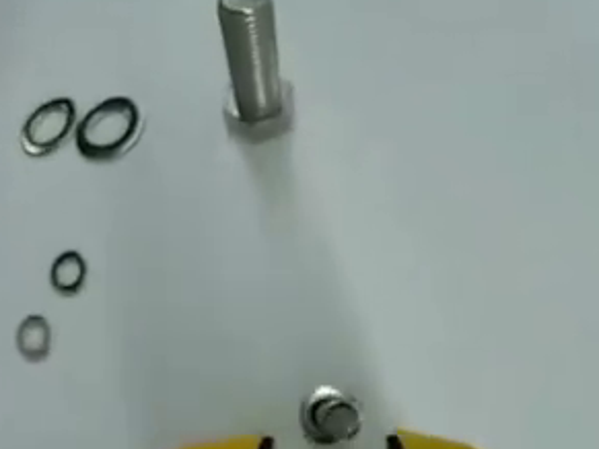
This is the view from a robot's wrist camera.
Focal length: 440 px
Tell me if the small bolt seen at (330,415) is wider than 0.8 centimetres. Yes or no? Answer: yes
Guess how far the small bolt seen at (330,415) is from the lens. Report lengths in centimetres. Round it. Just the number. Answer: 15
